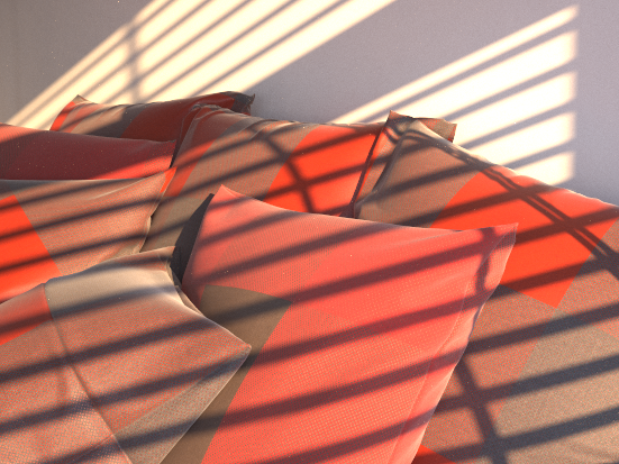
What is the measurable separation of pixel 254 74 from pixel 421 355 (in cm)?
134

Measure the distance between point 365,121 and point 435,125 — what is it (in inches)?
14.4

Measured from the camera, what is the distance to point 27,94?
3.56 meters

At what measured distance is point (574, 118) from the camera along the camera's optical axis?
172 centimetres

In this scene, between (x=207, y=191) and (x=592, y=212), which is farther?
(x=207, y=191)

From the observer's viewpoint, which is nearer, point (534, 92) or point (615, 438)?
point (615, 438)

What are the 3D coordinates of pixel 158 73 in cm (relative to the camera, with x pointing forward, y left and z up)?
(283, 42, 45)

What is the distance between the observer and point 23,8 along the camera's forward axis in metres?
3.47

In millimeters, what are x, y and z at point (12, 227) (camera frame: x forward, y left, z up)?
(2024, 585, 10)

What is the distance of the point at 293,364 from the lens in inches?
51.6

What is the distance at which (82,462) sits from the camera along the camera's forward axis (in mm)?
1375

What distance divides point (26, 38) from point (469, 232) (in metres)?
2.58

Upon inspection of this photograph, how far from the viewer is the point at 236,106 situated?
2358mm

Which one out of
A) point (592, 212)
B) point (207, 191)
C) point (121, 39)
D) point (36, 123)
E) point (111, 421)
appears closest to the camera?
point (111, 421)

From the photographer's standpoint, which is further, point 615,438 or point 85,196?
point 85,196

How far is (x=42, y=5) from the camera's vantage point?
3.35 metres

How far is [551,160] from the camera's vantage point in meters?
1.78

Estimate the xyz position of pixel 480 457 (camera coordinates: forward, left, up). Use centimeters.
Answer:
(134, -23, -31)

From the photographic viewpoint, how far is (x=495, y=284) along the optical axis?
133 cm

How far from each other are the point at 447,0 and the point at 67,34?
1.69 m

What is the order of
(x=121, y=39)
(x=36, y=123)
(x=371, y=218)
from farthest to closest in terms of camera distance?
(x=36, y=123)
(x=121, y=39)
(x=371, y=218)

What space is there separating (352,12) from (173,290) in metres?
0.82

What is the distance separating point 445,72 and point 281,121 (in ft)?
1.17
